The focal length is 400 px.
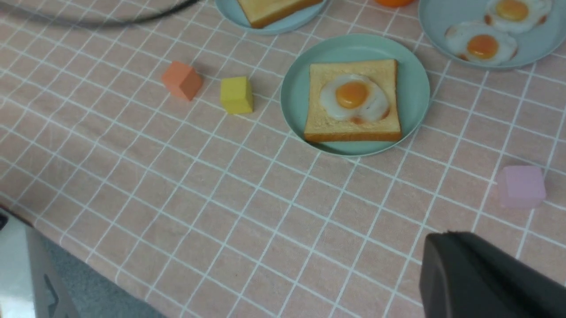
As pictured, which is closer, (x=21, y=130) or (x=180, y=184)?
(x=180, y=184)

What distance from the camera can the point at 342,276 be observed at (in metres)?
0.431

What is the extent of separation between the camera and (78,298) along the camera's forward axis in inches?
49.34

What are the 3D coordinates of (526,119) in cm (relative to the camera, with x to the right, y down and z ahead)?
(27.7, -5.6, 47.6)

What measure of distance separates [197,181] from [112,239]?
0.123 meters

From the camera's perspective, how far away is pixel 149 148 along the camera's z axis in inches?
21.39

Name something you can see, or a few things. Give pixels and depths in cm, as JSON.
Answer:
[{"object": "pink cube", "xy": [521, 186], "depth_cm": 40.8}]

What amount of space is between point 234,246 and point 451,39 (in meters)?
0.390

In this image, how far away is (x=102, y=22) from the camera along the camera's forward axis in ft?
2.187

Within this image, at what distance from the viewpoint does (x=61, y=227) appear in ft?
1.682

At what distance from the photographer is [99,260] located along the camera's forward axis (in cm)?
48.5

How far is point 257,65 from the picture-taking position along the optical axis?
1.895 feet

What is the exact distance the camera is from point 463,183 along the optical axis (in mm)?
454

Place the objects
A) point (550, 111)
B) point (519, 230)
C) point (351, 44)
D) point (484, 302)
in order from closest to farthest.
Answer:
1. point (484, 302)
2. point (519, 230)
3. point (550, 111)
4. point (351, 44)

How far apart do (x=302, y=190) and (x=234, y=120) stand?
0.141m

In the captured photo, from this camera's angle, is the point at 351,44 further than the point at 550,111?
Yes

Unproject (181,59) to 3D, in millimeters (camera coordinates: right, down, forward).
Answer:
(-166, -161, 606)

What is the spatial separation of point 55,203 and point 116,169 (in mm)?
89
